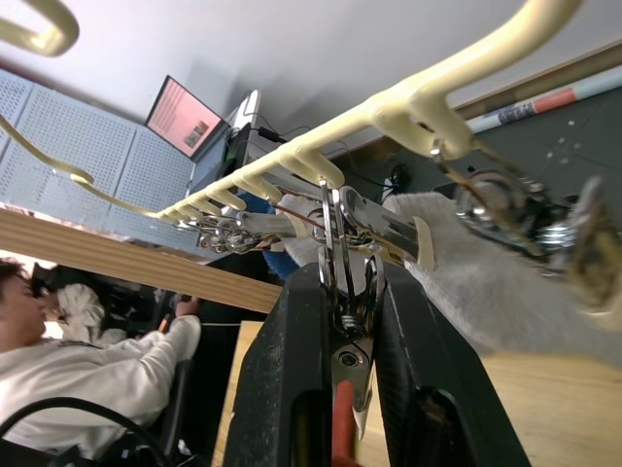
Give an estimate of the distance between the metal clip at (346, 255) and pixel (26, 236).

19.0 inches.

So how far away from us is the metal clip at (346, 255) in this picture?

3.5 inches.

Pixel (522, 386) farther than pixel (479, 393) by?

8.5 inches.

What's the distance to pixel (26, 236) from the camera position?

17.1 inches.

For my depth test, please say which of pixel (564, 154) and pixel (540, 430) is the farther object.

Pixel (564, 154).

